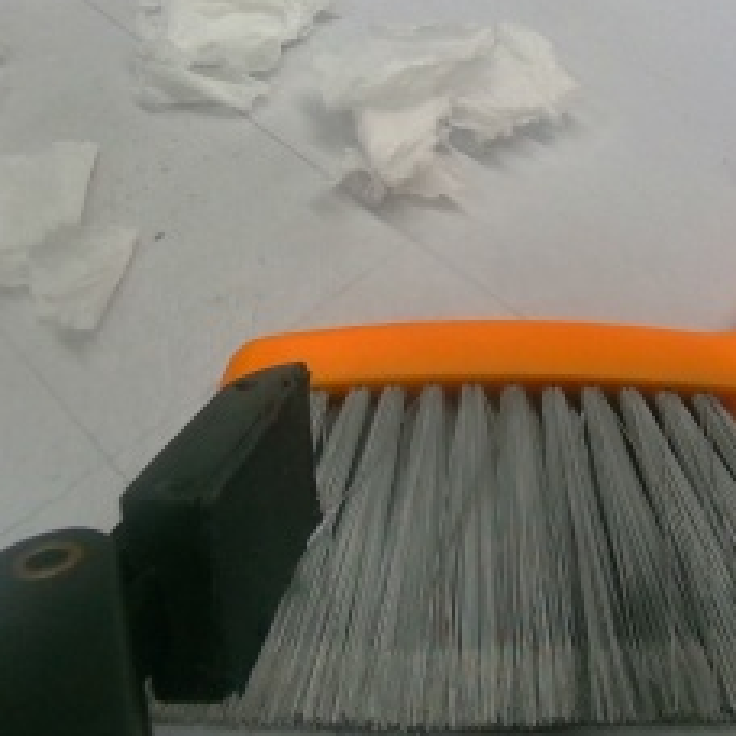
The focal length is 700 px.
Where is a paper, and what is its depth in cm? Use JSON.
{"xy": [437, 79], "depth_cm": 20.3}
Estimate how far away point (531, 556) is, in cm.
11.1
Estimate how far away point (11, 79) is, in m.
0.23
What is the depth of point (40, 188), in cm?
19.5
